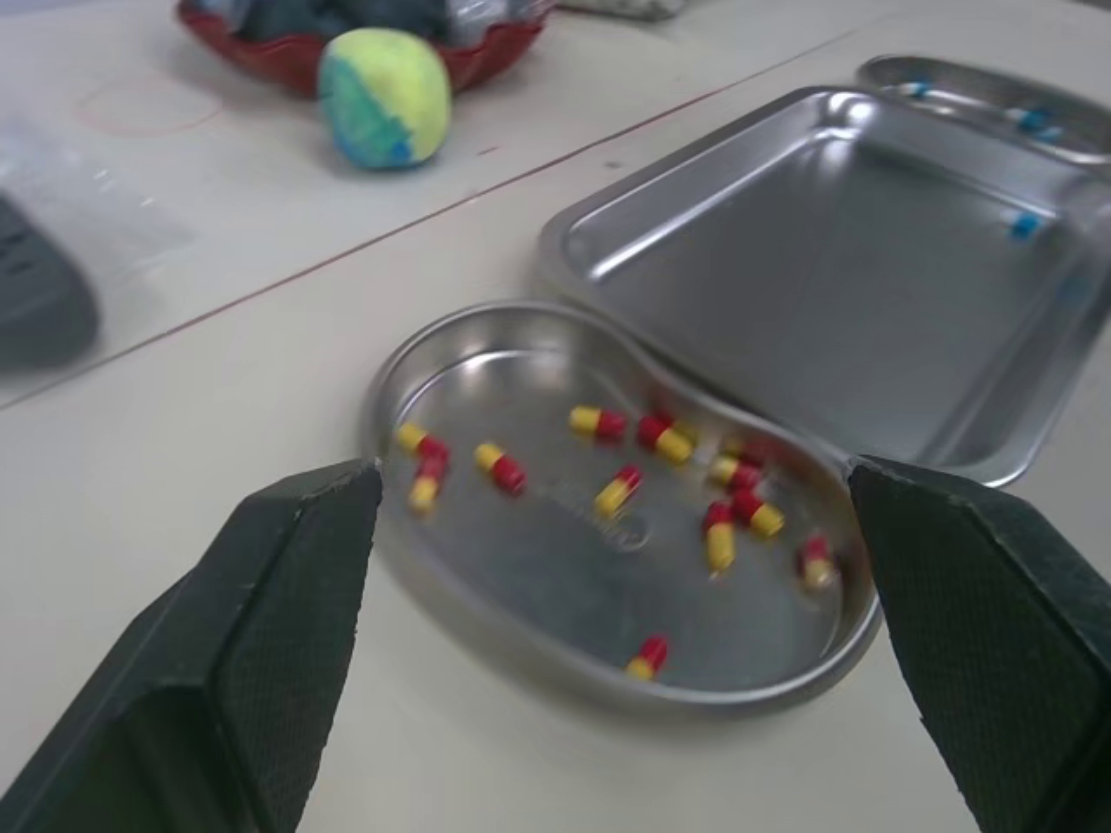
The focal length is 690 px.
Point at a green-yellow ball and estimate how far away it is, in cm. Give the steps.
Pixel: (384, 78)
Edge pixels: (322, 98), (450, 98)
Apparent span = 450 - 322 = 128 px
Physical span: about 6.5 cm
Distance from the camera = focal length * physical span / apparent span = 690 * 6.5 / 128 = 35.0 cm
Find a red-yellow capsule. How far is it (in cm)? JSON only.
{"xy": [618, 490], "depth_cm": 23.1}
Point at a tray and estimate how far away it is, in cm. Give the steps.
Pixel: (561, 590)
Edge pixels: (374, 384), (848, 668)
Apparent span = sqrt((848 - 374)^2 + (668 - 384)^2) = 553 px
Physical span: about 16.9 cm
Distance from the camera = focal length * physical span / apparent span = 690 * 16.9 / 553 = 21.1 cm
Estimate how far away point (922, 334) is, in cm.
30.8
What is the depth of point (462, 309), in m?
0.268
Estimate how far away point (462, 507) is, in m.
0.228
